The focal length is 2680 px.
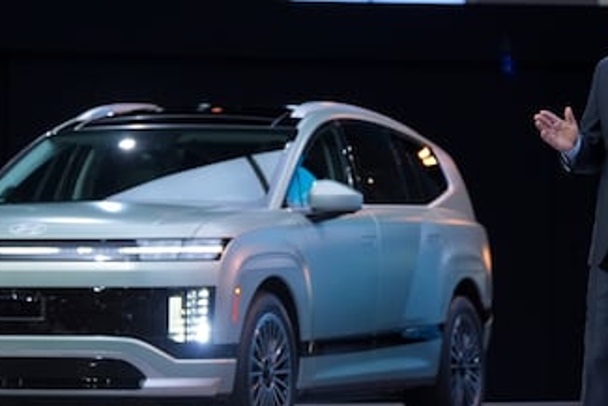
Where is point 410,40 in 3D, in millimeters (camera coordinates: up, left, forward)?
(1207, -791, 19857)

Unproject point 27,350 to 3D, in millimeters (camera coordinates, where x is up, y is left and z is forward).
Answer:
(-714, 1338, 12919)

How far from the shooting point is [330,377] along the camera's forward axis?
1435 cm

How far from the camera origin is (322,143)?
48.8ft

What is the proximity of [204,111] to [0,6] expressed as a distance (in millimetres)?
4945

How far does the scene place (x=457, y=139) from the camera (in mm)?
20025

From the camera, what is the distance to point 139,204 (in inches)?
538

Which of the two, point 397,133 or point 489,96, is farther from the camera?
point 489,96

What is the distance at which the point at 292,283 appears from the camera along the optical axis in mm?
13809

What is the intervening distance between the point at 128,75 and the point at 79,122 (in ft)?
15.3

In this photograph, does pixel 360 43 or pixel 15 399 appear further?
pixel 360 43

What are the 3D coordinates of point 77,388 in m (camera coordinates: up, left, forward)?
(-0.89, 1.09, 12.91)

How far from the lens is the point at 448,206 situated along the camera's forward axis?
16.1 m

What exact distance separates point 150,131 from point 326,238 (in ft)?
3.86

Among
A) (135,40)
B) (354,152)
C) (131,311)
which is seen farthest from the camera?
(135,40)

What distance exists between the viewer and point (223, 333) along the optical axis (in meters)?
13.0

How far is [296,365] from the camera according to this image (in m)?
13.9

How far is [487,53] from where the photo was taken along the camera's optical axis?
65.5ft

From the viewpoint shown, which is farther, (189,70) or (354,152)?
(189,70)

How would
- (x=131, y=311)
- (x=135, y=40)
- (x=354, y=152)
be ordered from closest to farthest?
(x=131, y=311), (x=354, y=152), (x=135, y=40)

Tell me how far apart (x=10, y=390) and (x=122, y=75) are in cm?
687

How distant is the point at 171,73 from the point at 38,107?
1005 millimetres

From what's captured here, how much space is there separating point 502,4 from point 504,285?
2099mm
